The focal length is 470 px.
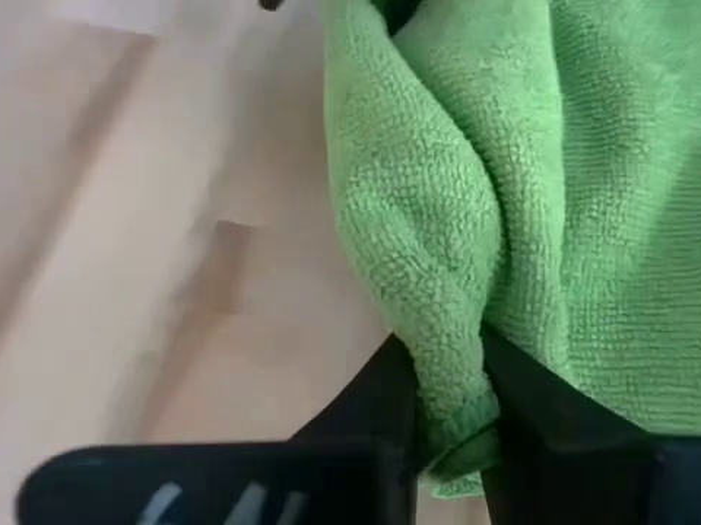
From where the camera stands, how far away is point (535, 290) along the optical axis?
0.324 feet

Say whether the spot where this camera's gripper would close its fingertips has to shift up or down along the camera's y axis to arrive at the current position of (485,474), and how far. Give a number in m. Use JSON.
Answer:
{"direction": "down", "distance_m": 0.018}

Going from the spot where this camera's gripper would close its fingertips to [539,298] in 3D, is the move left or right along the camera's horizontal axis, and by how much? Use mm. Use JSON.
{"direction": "right", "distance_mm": 19}

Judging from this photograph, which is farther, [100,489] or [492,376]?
[492,376]

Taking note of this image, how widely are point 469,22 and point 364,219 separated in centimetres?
6.0

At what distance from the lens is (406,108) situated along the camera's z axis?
0.100 m

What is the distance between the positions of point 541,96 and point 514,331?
56 millimetres

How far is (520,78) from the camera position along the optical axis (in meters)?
0.107

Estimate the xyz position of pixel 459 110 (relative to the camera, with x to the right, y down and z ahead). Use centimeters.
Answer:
(2.5, -3.4, 10.5)

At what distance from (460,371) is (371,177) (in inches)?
1.67

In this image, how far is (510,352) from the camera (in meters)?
0.085

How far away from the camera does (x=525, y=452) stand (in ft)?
0.203

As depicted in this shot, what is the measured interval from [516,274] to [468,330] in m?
0.024

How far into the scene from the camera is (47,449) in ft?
0.370

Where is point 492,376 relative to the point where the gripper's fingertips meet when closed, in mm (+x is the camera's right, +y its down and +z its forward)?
(2, 0, -31)

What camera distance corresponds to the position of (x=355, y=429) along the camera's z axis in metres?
0.061

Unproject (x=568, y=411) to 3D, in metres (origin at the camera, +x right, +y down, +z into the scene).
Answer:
(0.030, 0.021, 0.062)

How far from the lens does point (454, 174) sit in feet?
0.308

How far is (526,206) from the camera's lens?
0.100 metres

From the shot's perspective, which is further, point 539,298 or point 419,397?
point 539,298

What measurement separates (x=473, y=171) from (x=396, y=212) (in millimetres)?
19

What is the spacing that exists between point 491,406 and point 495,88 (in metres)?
0.071

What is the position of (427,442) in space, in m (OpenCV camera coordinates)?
(0.013, 0.030, 0.077)

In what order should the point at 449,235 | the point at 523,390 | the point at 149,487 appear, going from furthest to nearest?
1. the point at 449,235
2. the point at 523,390
3. the point at 149,487

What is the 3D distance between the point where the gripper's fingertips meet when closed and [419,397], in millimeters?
31

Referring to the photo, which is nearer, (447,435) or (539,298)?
(447,435)

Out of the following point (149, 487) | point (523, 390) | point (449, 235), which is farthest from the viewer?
point (449, 235)
